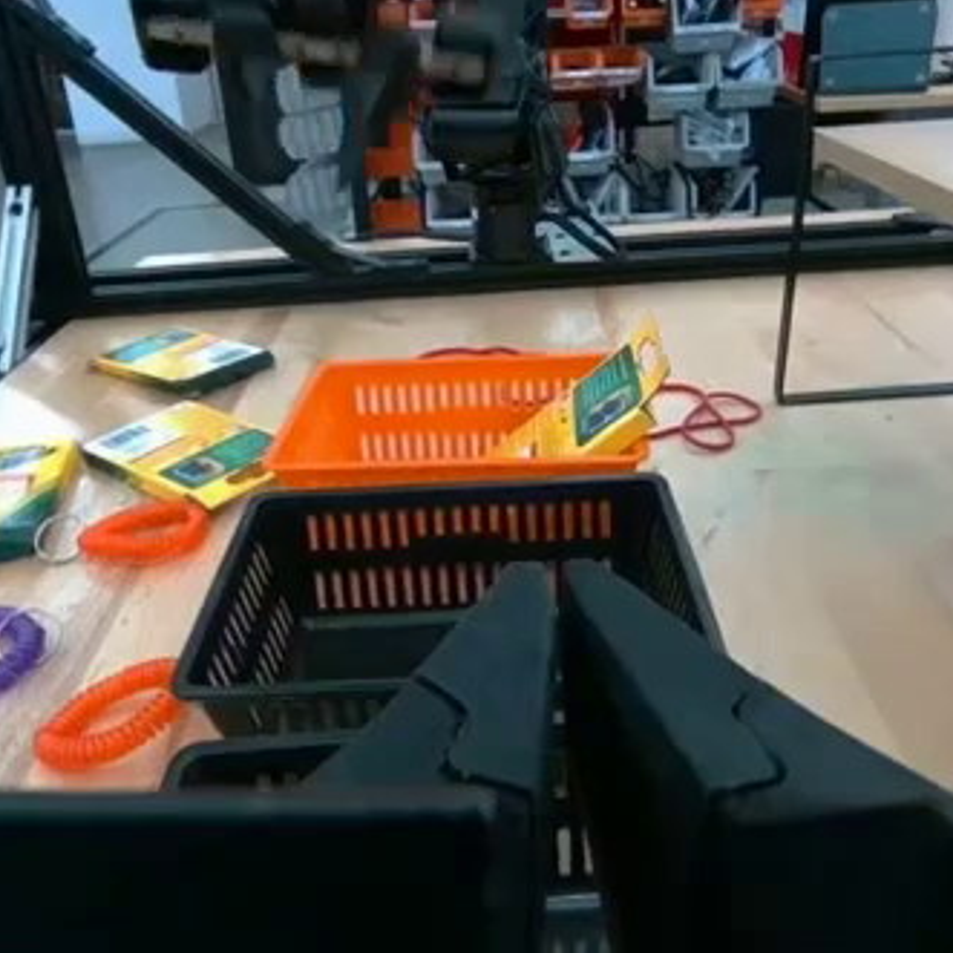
Does moving the orange coil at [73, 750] to the image centre require increasing its x-coordinate? -> yes
Where should a text box go to avoid covering the orange coil, left or right? -> right
